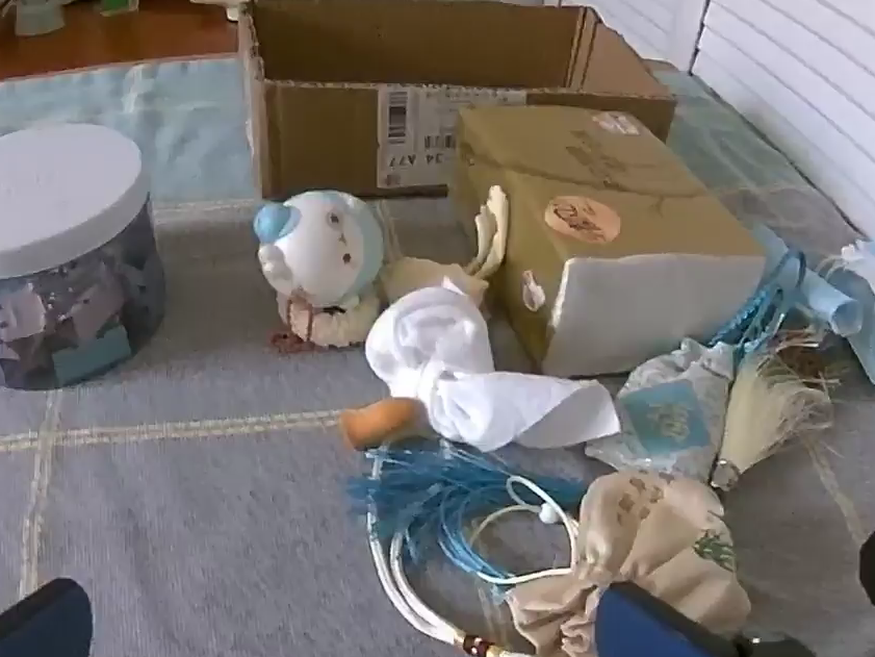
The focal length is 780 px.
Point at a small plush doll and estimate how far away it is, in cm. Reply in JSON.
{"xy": [322, 242], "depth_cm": 28.2}
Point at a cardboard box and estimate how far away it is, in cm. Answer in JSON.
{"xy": [351, 124], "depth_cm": 35.8}
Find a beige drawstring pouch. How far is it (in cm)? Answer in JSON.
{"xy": [657, 533], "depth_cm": 21.7}
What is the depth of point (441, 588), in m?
0.238
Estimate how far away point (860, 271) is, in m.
0.308
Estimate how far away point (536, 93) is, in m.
0.356
